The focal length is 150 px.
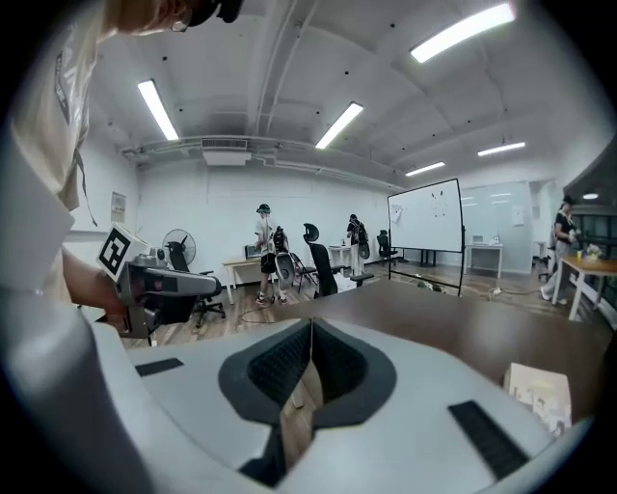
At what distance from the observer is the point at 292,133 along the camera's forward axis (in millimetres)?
2946

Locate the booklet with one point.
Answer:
[535,394]

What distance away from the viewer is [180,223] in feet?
8.315

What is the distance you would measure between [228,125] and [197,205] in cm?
179.9

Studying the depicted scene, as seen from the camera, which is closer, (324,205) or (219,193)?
(219,193)

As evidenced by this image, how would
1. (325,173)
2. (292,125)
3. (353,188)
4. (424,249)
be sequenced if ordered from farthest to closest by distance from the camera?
(353,188), (325,173), (292,125), (424,249)

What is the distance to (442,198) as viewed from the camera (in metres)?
1.445

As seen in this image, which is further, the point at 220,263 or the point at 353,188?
the point at 353,188

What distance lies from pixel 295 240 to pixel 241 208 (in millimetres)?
1498

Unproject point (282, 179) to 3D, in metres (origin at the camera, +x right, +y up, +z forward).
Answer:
(-0.741, 1.720, 3.435)

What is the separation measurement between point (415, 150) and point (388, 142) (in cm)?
89.6

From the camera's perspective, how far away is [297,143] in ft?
8.184

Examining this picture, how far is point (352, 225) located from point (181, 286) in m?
3.526

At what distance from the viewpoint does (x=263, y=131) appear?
2616 millimetres

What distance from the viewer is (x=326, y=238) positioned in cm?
397.5

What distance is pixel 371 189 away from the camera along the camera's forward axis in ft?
15.281

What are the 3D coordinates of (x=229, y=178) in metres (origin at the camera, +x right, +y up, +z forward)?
(-1.911, 1.627, 2.922)

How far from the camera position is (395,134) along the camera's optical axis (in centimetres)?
295.2
